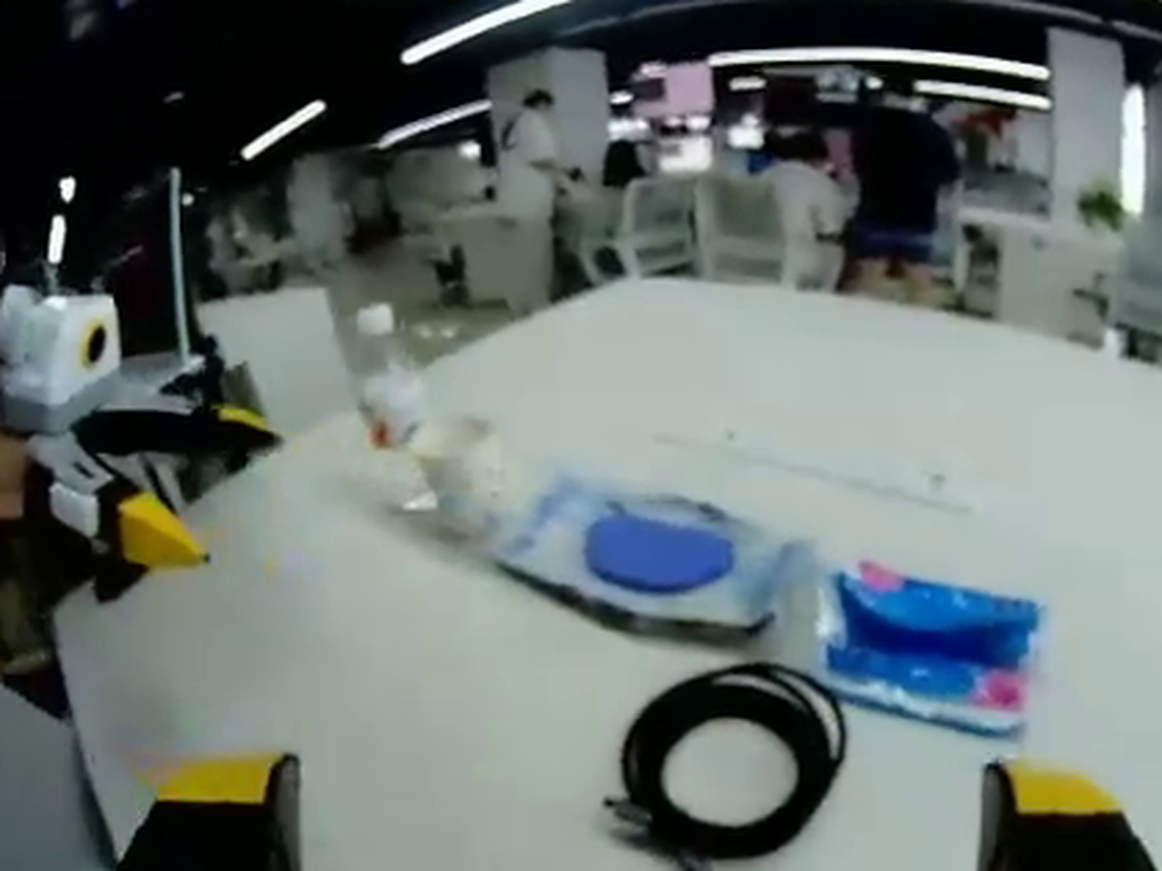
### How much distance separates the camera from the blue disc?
39.5 cm

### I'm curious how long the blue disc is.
10.3 cm

